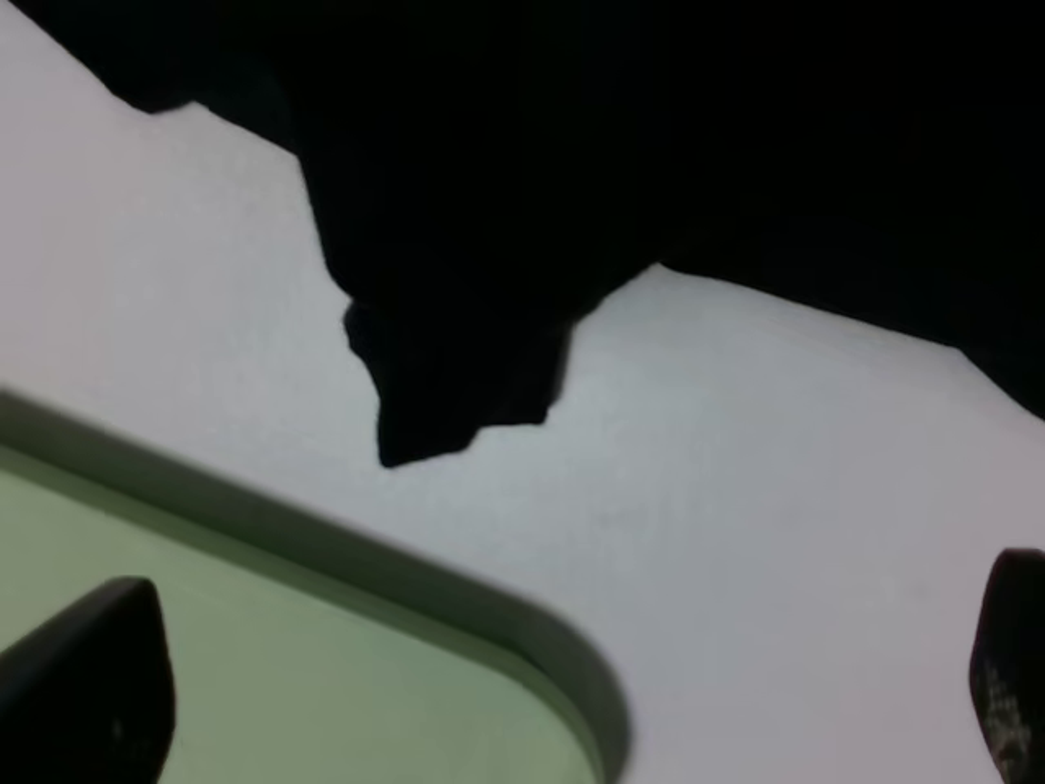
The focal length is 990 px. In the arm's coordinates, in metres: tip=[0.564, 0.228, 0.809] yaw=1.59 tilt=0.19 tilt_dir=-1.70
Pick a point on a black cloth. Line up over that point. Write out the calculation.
Black cloth: pixel (506, 155)
Going straight down, the gripper lands at: (619, 417)
Offset right in the picture ≈ -0.019 m
Offset up in the picture ≈ 0.050 m
Picture right, in the arm's axes = (cos(yaw), sin(yaw)) = (cos(1.59), sin(1.59)) = (-0.019, 1.000)
Picture up, in the arm's axes = (-sin(yaw), cos(yaw)) = (-1.000, -0.019)
Move = offset right × picture right + offset up × picture up = -0.019 × (-0.019, 1.000) + 0.050 × (-1.000, -0.019) = (-0.050, -0.020) m
Target = tip + move = (0.564, 0.228) + (-0.050, -0.020) = (0.514, 0.208) m
Length of the move = √((-0.050)² + (-0.020)²) = 0.054 m
Lined up before the move (within 0.02 m)? 0.054 ≥ 0.02, so no
